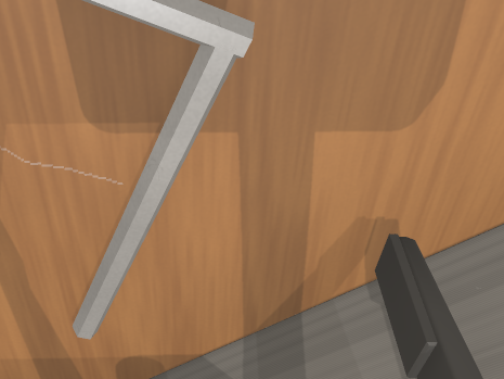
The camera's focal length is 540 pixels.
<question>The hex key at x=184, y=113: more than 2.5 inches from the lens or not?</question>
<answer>Yes</answer>
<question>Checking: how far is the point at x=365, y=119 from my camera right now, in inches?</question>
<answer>4.1 inches or so.</answer>
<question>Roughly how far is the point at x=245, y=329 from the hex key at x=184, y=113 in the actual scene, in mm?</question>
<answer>I'd say 73 millimetres.</answer>
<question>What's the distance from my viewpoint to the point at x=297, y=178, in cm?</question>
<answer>Roughly 11.1 centimetres.</answer>
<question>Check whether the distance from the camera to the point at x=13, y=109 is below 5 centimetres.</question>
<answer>No</answer>
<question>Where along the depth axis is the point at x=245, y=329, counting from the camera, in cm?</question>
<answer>Looks like 14.3 centimetres.</answer>
